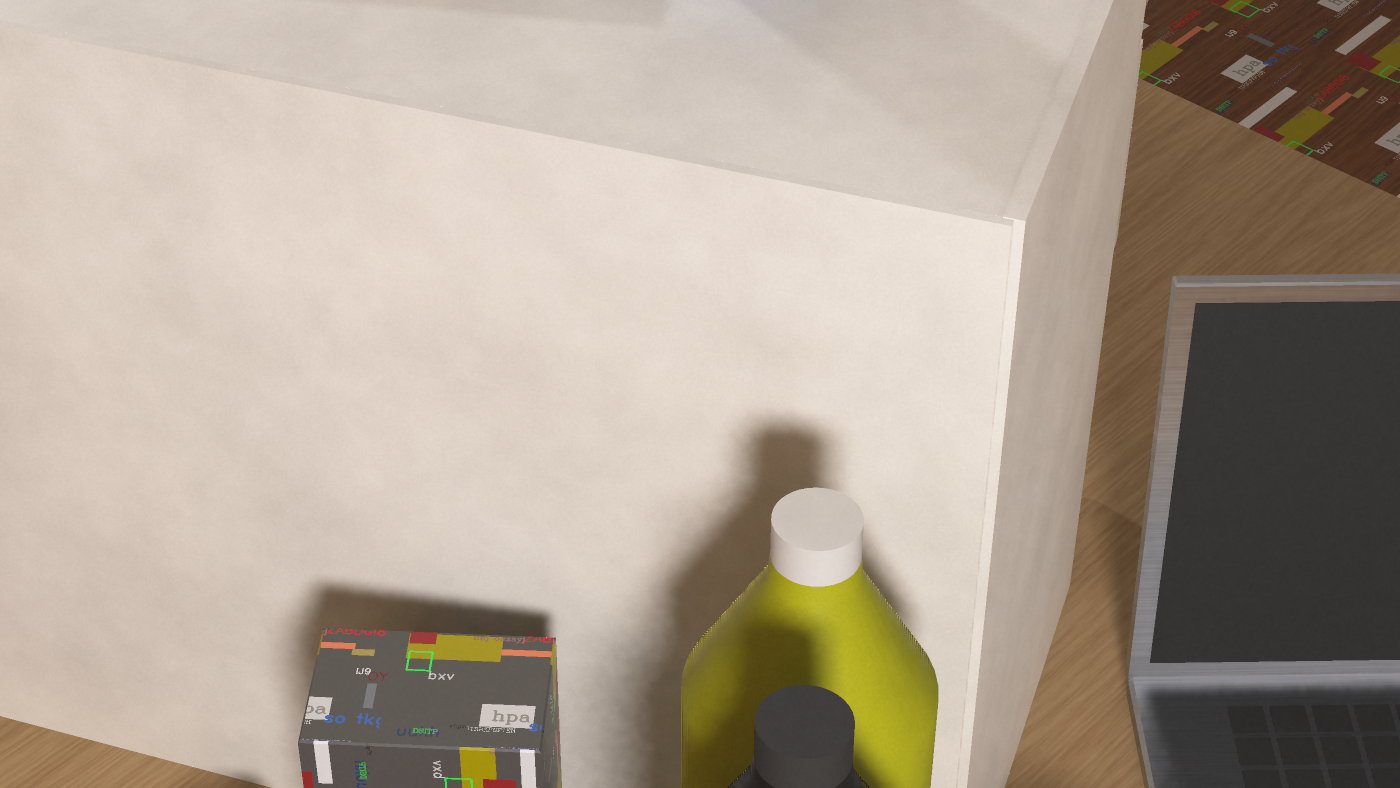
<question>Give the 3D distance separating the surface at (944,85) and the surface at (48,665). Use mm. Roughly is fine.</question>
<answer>Around 502 mm.</answer>
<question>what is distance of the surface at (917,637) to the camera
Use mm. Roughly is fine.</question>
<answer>Around 1019 mm.</answer>
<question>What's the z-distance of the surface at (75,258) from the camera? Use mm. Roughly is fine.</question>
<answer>Around 1036 mm.</answer>
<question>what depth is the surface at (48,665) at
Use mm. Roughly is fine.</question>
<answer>Around 1202 mm.</answer>
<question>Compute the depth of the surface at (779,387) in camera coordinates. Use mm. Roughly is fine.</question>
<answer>Around 963 mm.</answer>
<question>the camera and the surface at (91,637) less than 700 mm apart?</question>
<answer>No.</answer>
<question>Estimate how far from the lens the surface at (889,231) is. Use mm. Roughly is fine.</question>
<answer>Around 905 mm.</answer>
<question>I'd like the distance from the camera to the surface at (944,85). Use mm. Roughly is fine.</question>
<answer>Around 949 mm.</answer>
